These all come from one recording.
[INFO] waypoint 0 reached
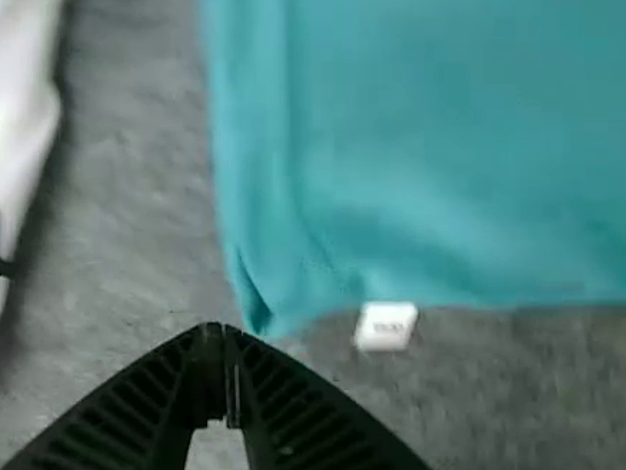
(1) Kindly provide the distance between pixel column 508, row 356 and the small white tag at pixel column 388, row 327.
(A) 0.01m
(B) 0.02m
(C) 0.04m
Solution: (C) 0.04m
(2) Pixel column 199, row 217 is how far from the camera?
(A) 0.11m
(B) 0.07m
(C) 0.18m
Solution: (C) 0.18m
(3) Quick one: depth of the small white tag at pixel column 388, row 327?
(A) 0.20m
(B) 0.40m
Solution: (A) 0.20m
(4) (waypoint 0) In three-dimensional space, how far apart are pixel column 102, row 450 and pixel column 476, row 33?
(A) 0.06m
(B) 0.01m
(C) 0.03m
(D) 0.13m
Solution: (D) 0.13m
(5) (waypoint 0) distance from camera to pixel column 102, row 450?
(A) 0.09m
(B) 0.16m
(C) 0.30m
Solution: (A) 0.09m
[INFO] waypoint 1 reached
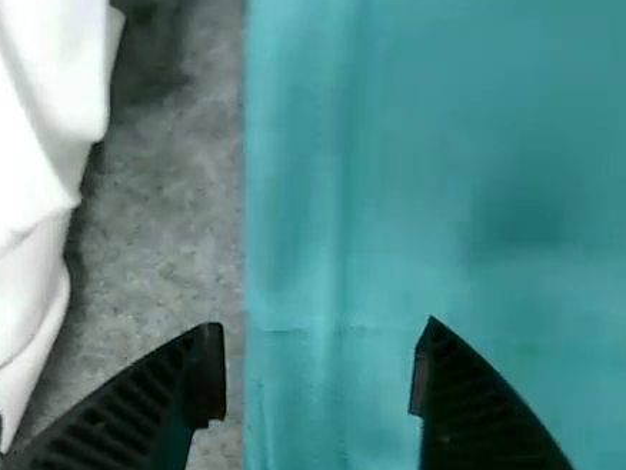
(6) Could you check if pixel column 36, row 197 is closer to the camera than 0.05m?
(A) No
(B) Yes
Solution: (A) No
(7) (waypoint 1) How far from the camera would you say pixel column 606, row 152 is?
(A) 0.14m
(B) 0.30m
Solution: (A) 0.14m
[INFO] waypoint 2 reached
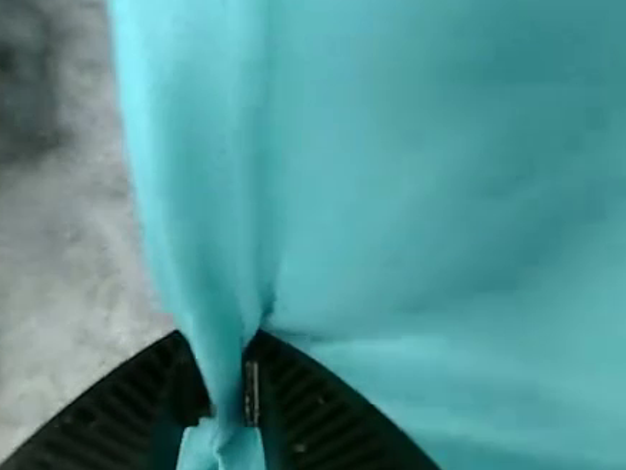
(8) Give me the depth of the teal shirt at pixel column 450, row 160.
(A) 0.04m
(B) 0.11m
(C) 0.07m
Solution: (B) 0.11m
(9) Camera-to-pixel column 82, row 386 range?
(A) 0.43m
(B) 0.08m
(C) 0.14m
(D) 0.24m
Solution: (C) 0.14m
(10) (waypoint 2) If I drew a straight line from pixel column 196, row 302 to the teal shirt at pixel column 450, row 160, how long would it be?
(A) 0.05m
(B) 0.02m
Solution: (A) 0.05m
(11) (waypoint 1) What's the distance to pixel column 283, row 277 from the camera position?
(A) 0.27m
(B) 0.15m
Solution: (B) 0.15m
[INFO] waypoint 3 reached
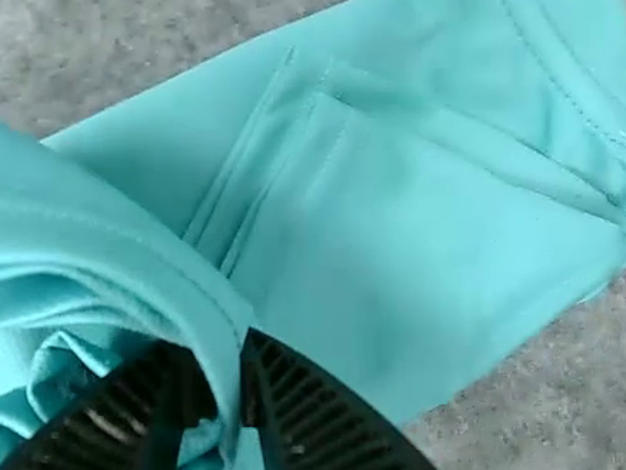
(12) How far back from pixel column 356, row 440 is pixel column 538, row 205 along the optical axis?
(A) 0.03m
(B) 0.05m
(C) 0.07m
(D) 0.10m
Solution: (D) 0.10m
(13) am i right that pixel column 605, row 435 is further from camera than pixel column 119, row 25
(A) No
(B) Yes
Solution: (B) Yes
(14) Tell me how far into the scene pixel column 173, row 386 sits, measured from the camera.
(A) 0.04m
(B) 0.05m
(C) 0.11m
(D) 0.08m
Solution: (C) 0.11m
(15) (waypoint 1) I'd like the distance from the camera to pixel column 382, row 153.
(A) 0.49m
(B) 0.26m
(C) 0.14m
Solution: (C) 0.14m
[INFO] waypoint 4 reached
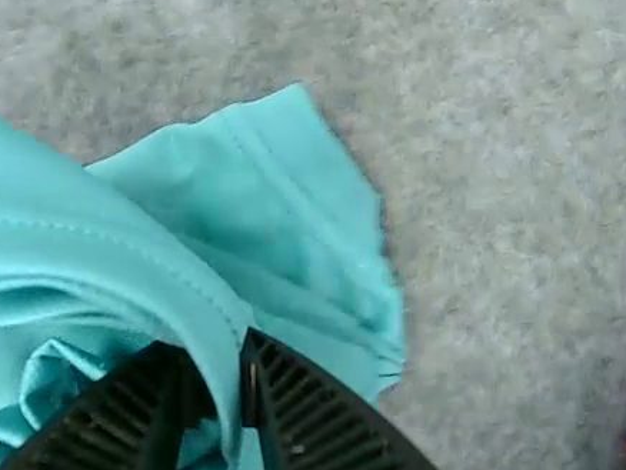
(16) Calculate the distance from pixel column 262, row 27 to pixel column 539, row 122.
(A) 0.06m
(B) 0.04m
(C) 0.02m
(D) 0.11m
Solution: (D) 0.11m
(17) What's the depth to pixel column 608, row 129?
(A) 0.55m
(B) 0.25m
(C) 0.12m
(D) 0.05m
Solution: (B) 0.25m
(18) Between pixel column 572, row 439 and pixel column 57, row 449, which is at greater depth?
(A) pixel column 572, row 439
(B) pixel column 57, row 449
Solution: (A) pixel column 572, row 439
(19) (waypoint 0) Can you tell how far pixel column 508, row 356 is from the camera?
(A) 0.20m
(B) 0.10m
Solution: (A) 0.20m
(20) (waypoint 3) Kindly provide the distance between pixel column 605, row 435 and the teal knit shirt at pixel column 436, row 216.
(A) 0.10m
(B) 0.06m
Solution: (A) 0.10m
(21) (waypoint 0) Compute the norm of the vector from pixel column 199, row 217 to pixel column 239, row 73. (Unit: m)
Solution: 0.04m.
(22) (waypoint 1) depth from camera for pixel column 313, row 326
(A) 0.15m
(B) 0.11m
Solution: (A) 0.15m
